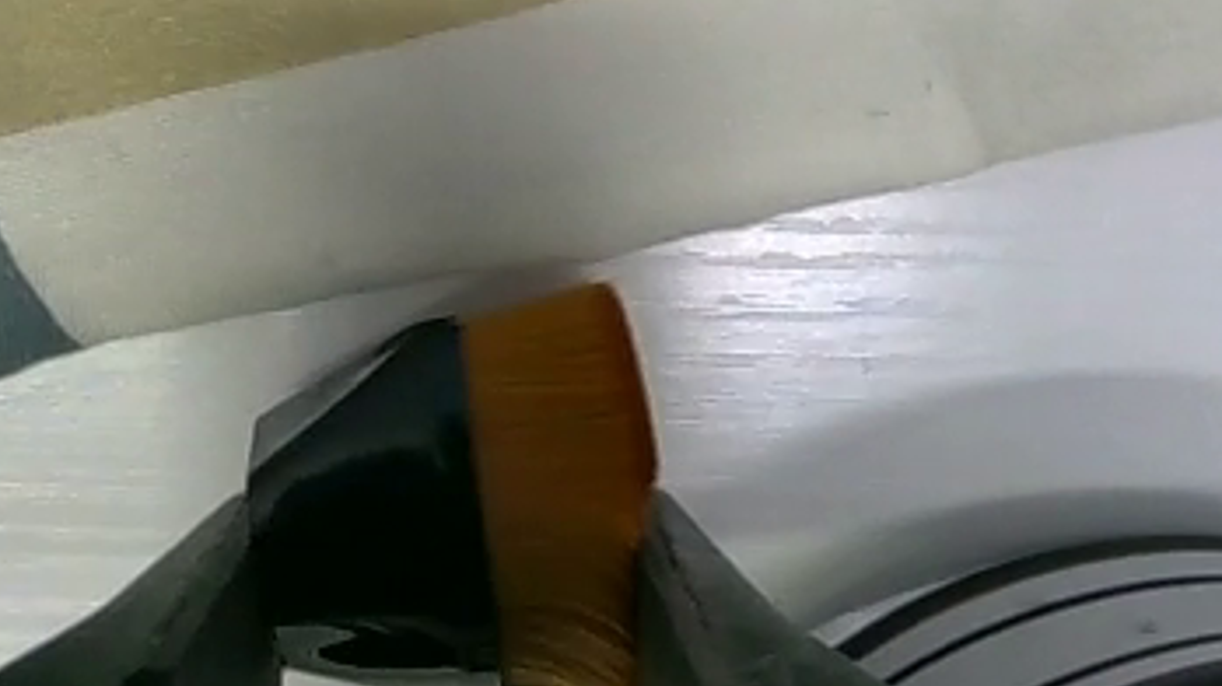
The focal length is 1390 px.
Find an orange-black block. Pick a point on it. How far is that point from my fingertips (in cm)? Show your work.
Where the fingertips would meet: pixel (455, 514), depth ≈ 14.9 cm
Orange-black block: pixel (537, 505), depth ≈ 12.7 cm
Ahead = object depth - fingertip depth = 12.7 - 14.9 = -2.2 cm
Right of the fingertips ≈ 0.8 cm
Down from the fingertips ≈ -0.4 cm
Total distance = √(ahead² + right² + down²) = √((-2.2)² + 0.8² + (-0.4)²) = 2.4 cm
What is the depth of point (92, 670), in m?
0.093
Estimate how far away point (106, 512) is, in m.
0.149
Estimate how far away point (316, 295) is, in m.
0.134
